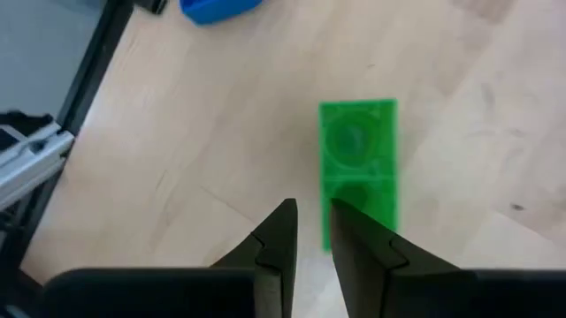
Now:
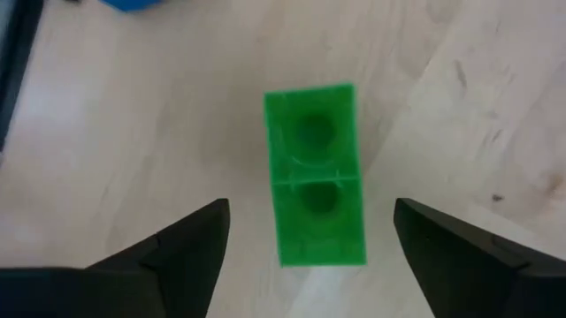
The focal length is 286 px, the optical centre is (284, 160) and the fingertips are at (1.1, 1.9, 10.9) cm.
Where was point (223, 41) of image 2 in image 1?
[281, 55]
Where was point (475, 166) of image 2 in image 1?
[498, 177]
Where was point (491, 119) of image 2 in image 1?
[514, 136]
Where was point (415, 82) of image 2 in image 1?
[447, 100]
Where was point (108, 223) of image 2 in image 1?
[161, 208]
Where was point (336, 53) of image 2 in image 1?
[378, 70]
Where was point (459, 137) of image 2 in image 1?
[484, 150]
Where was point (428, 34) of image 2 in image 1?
[462, 59]
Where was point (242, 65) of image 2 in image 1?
[295, 77]
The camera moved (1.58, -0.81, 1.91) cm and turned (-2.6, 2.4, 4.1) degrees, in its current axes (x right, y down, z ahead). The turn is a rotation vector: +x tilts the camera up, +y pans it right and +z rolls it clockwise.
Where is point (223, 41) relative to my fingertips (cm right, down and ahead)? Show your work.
In image 1: (281, 55)
Lens distortion: small
With the camera's turn undone = (281, 55) rotated by (2.6, -2.4, -4.1) degrees = (261, 41)
Shift in x = 261 - 223 = 38 px
Pixels from centre = 261 - 284 = -23 px
Depth = (focal length · move right - pixels from centre · move ahead) / shift = (286 · 1.58 - (-23) · 1.91) / 38 = (451.88 - (-43.93)) / 38 = 495.81 / 38 = 13.0 cm
Right of the camera = (x - centre x) · depth / focal length = (223 - 284) · 13.0 / 286 = -2.8 cm
Down from the camera = (y - centre y) · depth / focal length = (41 - 160) · 13.0 / 286 = -5.4 cm
From the fingertips = (right, down, depth) - fingertips = (-2.8, -5.4, 13.0) - (1.1, 1.9, 10.9) = (-3.9, -7.3, 2.1) cm
If I closed now, would that point be between the fingertips? no
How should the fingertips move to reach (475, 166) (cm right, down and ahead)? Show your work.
In image 1: (498, 177)
Lens distortion: small
With the camera's turn undone = (498, 177) rotated by (2.6, -2.4, -4.1) degrees = (480, 149)
Shift in y = 149 - 166 = -17 px
Pixels from centre = 149 - 160 = -11 px
Depth = (focal length · move down - pixels from centre · move ahead) / shift = (286 · (-0.81) - (-11) · 1.91) / (-17) = (-231.66 - (-21.01)) / (-17) = -210.65 / (-17) = 12.4 cm
Right of the camera = (x - centre x) · depth / focal length = (475 - 284) · 12.4 / 286 = 8.3 cm
Down from the camera = (y - centre y) · depth / focal length = (166 - 160) · 12.4 / 286 = 0.3 cm
From the fingertips = (right, down, depth) - fingertips = (8.3, 0.3, 12.4) - (1.1, 1.9, 10.9) = (7.2, -1.6, 1.5) cm
If I closed now, would that point be between the fingertips? no
